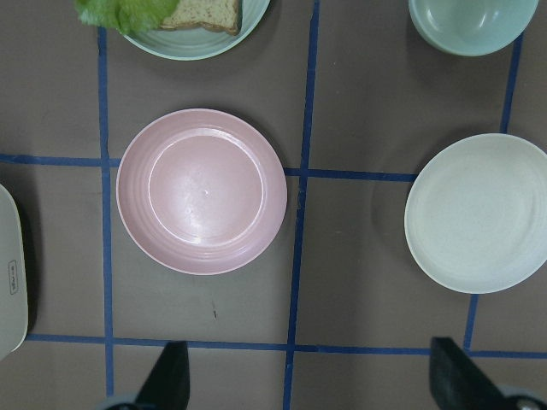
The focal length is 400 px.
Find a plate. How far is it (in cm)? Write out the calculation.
Position in the image: (475, 213)
Endpoints: (475, 136), (475, 293)
Size in pixels = 293 - 136 = 157 px
Real size ≈ 19.9 cm
Depth = focal length × real size / size in pixels = 400 × 19.9 / 157 = 50.7 cm
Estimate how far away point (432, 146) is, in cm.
48.9
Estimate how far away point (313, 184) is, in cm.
49.7
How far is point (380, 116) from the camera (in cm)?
48.1
